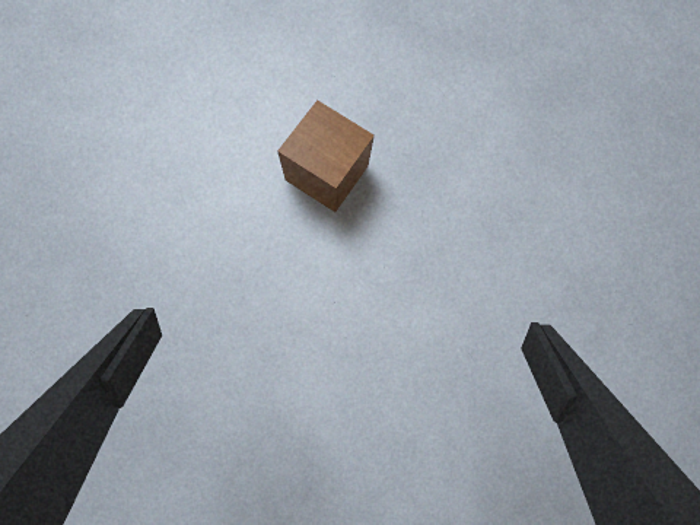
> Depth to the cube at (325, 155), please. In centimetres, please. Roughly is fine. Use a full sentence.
The cube at (325, 155) has a depth from the camera of 19cm.
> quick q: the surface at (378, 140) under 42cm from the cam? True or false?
True.
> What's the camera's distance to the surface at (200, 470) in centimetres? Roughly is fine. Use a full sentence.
In this image, the depth of the surface at (200, 470) is roughly 19cm.
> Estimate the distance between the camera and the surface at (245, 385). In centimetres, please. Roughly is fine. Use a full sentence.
The surface at (245, 385) is at a depth of 20cm.
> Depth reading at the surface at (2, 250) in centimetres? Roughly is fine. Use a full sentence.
The depth of the surface at (2, 250) is 21cm.
